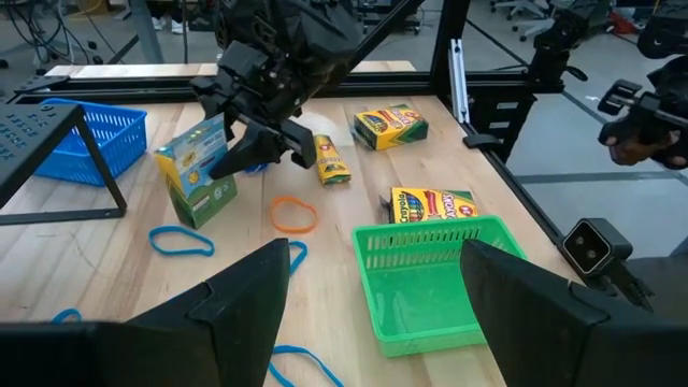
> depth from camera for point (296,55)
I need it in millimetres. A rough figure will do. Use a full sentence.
Along the camera's viewing axis, point (296,55) is 379mm out.
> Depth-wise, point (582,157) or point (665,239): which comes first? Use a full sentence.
In this photo, of point (582,157) and point (665,239), the one closer to the camera is point (665,239).
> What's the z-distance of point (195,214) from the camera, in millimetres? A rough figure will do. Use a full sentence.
Seen from the camera, point (195,214) lies at a depth of 384mm.
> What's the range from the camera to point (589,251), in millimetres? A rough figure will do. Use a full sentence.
The distance from the camera to point (589,251) comes out to 355mm.
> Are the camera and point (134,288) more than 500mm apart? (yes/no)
no
